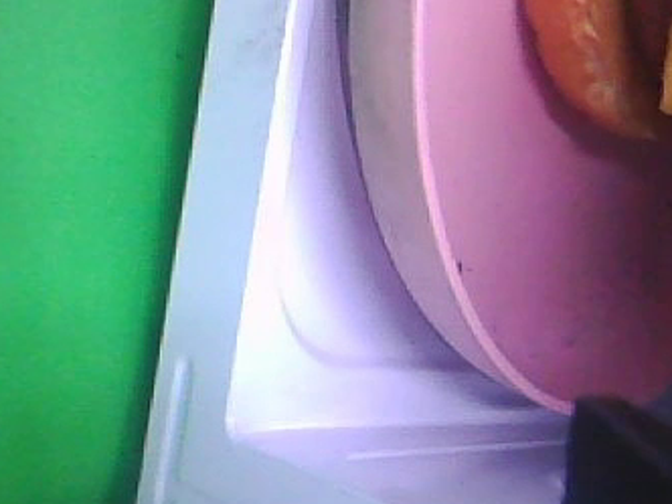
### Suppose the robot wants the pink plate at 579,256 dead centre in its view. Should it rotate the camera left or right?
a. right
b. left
a. right

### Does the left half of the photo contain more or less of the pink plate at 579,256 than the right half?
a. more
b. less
b. less

